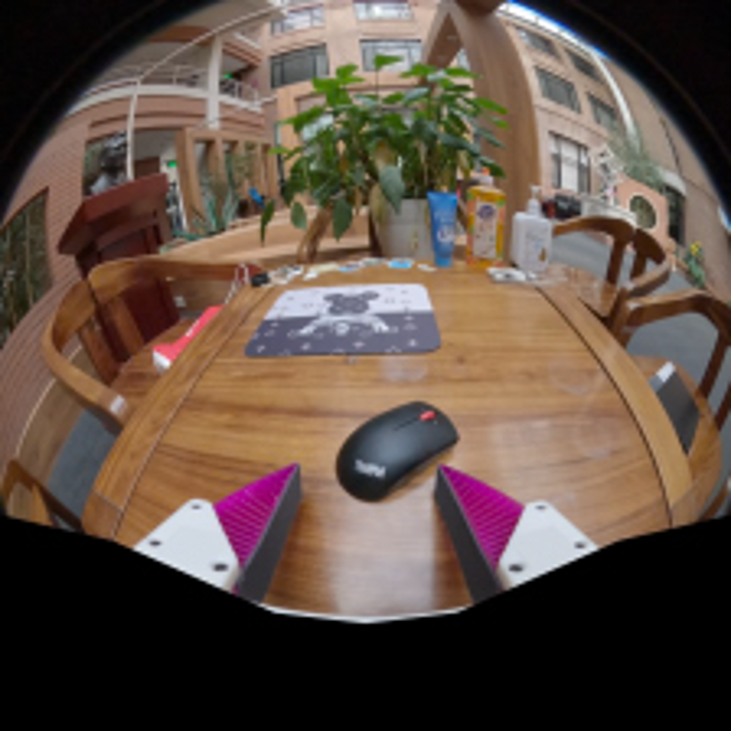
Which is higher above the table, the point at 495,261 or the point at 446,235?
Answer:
The point at 446,235
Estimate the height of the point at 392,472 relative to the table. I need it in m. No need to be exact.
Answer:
0.02 metres
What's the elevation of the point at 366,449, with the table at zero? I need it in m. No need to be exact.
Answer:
0.03 metres
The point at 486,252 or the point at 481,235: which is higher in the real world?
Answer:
The point at 481,235
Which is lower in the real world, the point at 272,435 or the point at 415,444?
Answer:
The point at 272,435
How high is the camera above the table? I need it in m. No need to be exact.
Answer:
0.19 metres
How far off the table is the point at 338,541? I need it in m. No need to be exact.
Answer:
0.00 metres
